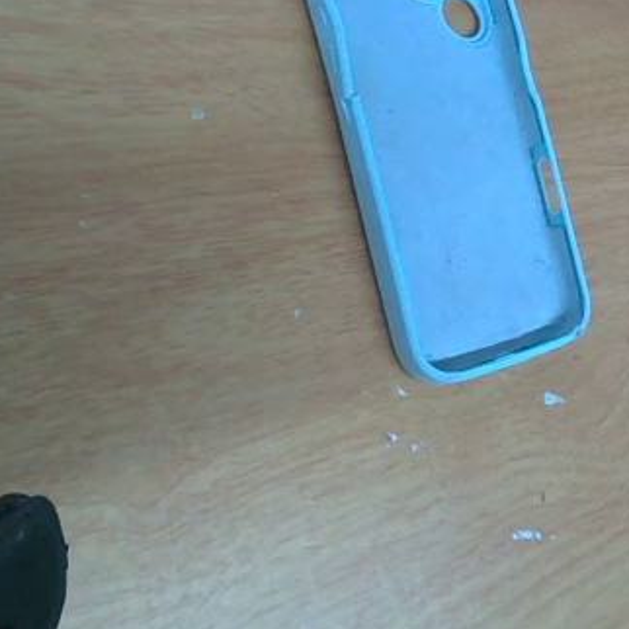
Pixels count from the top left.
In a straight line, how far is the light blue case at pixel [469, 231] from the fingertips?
16 centimetres

